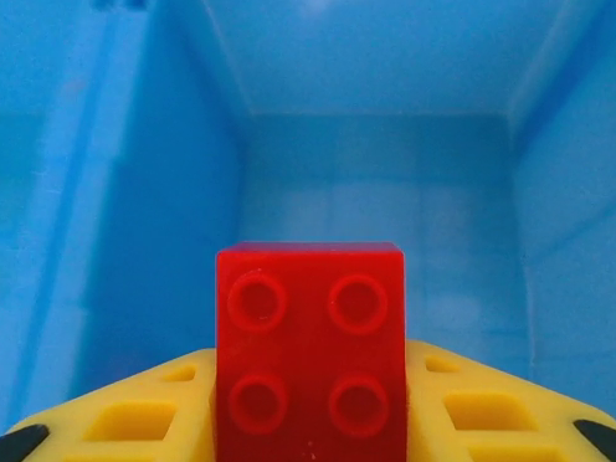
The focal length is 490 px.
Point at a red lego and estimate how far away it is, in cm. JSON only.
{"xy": [311, 378], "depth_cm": 7.3}
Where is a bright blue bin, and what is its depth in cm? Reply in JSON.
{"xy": [448, 75], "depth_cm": 20.3}
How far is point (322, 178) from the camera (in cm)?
22.8
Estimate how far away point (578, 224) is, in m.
0.156
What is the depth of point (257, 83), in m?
0.218
